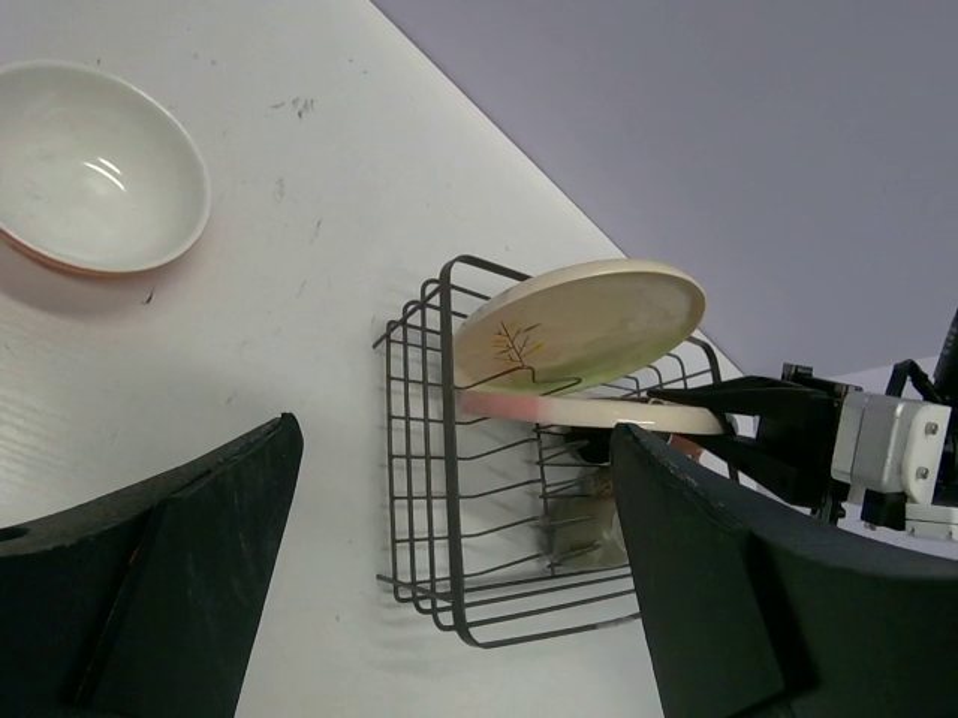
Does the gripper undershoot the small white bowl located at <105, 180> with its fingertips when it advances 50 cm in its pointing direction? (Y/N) N
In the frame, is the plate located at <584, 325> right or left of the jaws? right
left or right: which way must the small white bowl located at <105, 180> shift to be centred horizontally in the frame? right
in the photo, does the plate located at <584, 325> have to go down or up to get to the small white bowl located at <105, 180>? up
